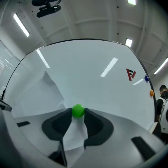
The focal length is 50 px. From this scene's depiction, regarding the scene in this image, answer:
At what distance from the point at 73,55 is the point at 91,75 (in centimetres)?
13.9

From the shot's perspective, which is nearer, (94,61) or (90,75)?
(90,75)

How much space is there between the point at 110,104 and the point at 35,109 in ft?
0.761

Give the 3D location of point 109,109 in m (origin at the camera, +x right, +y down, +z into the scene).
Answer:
(0.067, 0.065, 0.113)

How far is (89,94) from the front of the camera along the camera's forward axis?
0.429 ft

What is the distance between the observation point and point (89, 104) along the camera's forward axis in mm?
120

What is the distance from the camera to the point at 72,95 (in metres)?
0.127

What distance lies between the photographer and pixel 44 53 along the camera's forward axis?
259 mm

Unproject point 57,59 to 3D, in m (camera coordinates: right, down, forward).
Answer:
(-0.128, -0.121, 0.206)

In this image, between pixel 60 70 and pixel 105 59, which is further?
pixel 105 59

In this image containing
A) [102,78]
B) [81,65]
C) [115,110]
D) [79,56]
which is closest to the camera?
[115,110]

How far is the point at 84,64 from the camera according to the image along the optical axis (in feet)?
0.592

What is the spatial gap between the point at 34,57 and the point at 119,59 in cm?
58.9

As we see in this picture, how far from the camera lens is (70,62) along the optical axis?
188 millimetres

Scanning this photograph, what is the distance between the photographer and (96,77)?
6.09 inches

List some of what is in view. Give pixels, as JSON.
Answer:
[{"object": "green ball", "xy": [78, 110]}]

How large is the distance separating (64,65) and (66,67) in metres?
0.015

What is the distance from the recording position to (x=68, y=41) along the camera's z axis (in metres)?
0.324
